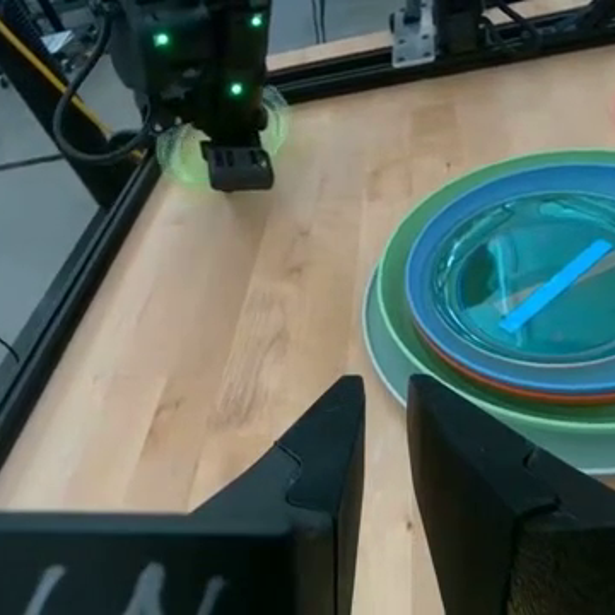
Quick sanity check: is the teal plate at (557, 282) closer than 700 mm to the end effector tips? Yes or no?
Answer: Yes.
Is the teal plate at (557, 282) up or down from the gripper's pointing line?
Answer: Down.
